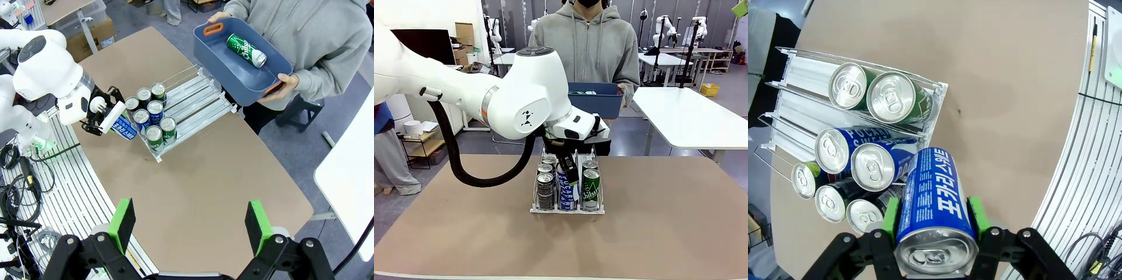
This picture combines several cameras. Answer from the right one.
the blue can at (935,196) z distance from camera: 12.7 cm
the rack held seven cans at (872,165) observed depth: 21.1 cm
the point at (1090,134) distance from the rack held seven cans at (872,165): 49.5 cm
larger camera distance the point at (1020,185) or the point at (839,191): The point at (1020,185)
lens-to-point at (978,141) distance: 33.3 cm
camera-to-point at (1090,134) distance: 41.9 cm
